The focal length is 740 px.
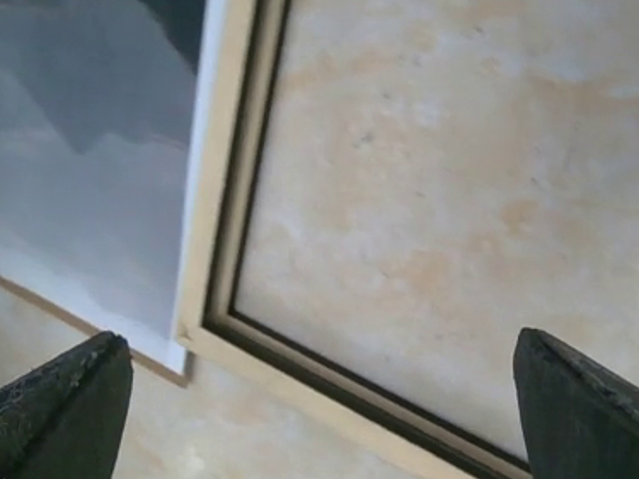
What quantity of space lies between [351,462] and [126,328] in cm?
15.0

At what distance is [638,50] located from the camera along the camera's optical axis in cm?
24.8

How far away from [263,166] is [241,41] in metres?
0.058

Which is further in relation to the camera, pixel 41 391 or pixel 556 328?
pixel 556 328

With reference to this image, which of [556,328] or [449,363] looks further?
[449,363]

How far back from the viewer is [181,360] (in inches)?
15.53

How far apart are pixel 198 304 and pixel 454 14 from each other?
18.1 centimetres

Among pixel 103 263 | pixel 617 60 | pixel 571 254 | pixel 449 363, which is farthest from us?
pixel 103 263

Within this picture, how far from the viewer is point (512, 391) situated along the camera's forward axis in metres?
0.299

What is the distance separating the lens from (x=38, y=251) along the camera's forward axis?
0.445m

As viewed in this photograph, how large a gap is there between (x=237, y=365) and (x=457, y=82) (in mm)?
167

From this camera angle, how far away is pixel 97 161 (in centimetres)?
40.1

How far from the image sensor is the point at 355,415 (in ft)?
1.055

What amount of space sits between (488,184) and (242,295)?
0.141 m

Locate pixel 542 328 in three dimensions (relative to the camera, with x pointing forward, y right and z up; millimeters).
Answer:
(286, 88, -35)

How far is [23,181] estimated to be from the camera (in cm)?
44.0

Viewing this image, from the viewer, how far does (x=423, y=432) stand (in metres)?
0.318

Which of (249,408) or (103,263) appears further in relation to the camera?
(103,263)

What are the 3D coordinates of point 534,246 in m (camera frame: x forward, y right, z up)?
(0.282, 0.083, -0.003)

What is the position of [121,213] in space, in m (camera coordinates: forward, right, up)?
(0.399, -0.106, 0.014)

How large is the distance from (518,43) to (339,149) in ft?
0.292

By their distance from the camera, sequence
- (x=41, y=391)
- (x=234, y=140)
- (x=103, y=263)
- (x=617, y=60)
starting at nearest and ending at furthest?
1. (x=41, y=391)
2. (x=617, y=60)
3. (x=234, y=140)
4. (x=103, y=263)

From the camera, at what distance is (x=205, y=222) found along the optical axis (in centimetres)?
35.0
